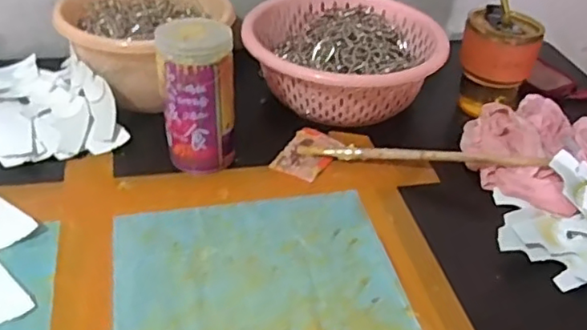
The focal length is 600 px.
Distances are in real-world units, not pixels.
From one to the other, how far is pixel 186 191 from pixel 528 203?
32.4 cm

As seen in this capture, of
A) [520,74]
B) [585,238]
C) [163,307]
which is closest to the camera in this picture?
[163,307]

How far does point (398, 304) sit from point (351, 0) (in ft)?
1.394

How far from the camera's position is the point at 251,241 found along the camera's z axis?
518 mm

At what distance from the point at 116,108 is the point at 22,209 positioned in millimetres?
130

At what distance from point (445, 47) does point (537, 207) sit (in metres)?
0.212

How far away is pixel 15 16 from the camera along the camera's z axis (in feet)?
2.348

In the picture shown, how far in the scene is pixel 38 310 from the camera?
455 millimetres

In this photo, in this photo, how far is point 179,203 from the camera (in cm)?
55.4

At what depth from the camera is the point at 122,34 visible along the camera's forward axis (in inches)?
25.11

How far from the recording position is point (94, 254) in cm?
50.0

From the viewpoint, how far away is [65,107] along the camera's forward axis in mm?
622

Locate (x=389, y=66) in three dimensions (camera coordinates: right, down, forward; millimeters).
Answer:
(107, -109, 656)

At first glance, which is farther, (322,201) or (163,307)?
(322,201)

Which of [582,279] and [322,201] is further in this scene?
[322,201]

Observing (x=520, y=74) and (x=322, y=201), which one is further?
(x=520, y=74)

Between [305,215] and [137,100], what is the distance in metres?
0.217

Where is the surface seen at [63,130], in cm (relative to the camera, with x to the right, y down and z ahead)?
(-22.1, -3.4, 60.6)

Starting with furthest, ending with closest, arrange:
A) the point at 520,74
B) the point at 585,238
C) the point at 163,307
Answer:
the point at 520,74, the point at 585,238, the point at 163,307

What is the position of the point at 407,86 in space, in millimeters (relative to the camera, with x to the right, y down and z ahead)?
(124, -84, 637)

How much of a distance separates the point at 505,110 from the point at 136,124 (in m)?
0.386

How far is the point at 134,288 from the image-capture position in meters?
0.472

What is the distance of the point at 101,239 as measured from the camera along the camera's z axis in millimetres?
514
